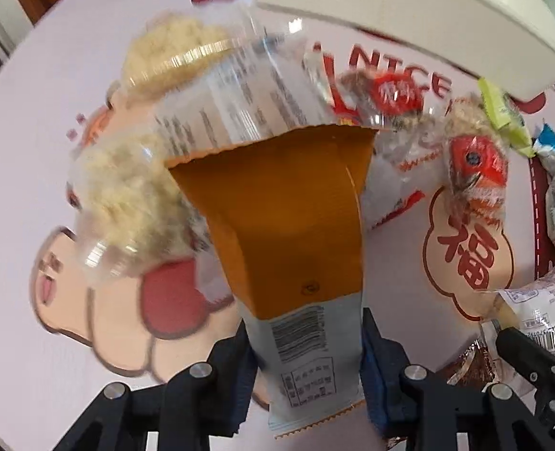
**Question:** In three-dimensional space, how far apart are pixel x=225, y=19 and pixel x=448, y=127?
**Answer:** approximately 20.2 cm

**Question:** How far does pixel x=449, y=261 sit from pixel x=402, y=103?
**Answer:** approximately 10.0 cm

**Question:** How much distance separates the camera from pixel x=212, y=38?
**Answer:** approximately 16.3 cm

